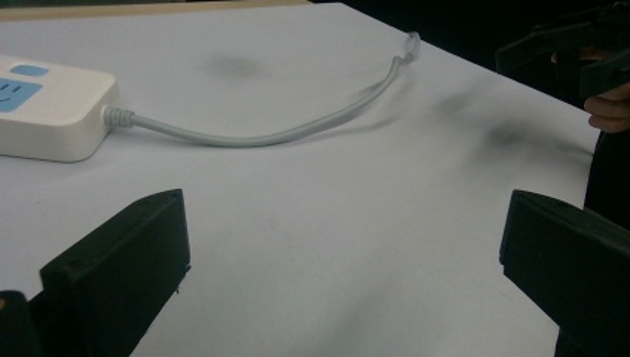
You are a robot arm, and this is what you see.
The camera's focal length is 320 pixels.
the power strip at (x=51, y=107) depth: 18.8 centimetres
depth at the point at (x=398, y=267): 19.6 centimetres
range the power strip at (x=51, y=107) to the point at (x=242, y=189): 12.1 centimetres
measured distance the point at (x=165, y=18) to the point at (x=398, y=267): 39.6 centimetres
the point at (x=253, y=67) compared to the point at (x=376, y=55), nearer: The point at (x=253, y=67)
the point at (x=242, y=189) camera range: 21.5 centimetres
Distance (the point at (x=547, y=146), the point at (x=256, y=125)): 33.1 centimetres
